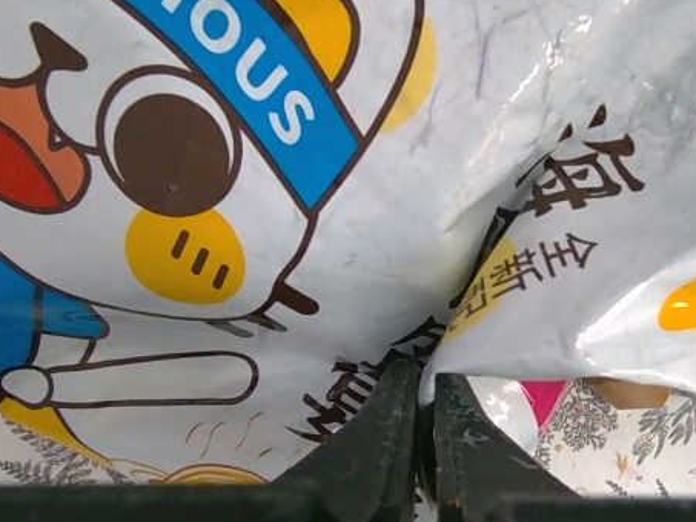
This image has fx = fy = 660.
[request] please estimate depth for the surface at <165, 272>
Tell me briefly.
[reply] 123 millimeters, roughly.
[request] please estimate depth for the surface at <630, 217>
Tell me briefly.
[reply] 107 millimeters, roughly.
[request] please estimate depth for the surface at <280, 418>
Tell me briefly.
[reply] 141 millimeters, roughly.
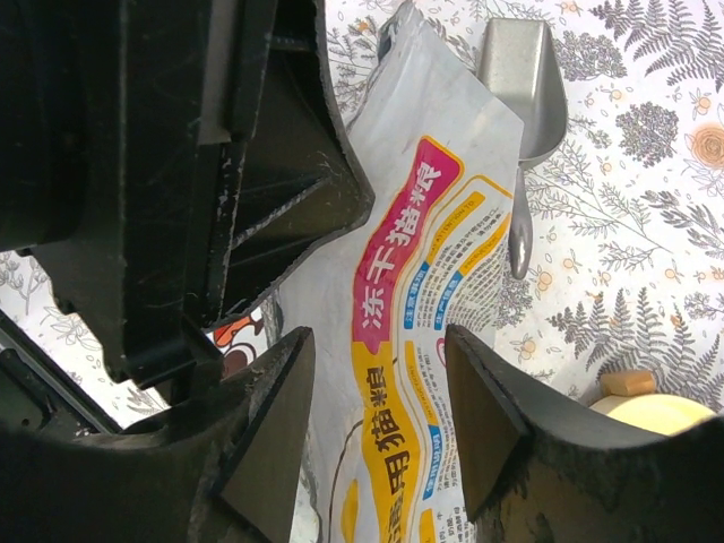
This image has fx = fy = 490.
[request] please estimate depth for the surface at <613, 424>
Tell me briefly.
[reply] 73 millimeters, roughly.
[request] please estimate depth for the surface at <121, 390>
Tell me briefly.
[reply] 411 millimeters, roughly.
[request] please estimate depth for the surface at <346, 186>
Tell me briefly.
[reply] 149 millimeters, roughly.
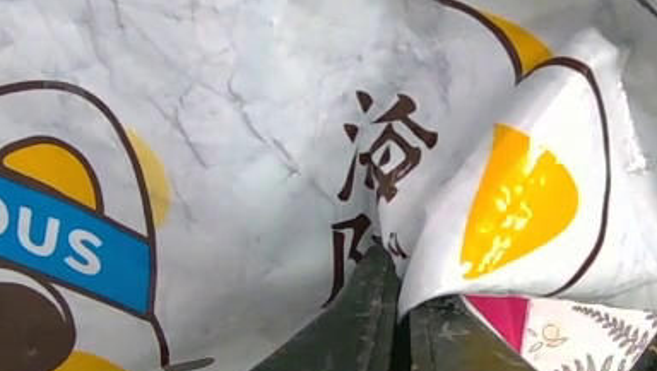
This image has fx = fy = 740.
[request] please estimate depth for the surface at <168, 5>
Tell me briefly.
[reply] 124 millimeters, roughly.
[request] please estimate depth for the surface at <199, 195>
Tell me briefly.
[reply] 141 millimeters, roughly.
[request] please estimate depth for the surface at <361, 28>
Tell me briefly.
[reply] 119 millimeters, roughly.
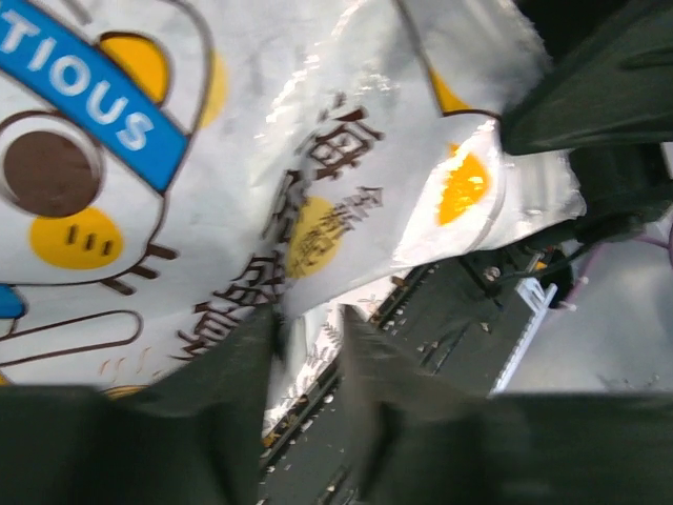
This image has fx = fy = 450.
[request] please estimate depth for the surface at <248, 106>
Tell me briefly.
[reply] 125 millimeters, roughly.
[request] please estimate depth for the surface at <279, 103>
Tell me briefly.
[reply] 126 millimeters, roughly.
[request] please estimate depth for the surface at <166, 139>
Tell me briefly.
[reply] 124 millimeters, roughly.
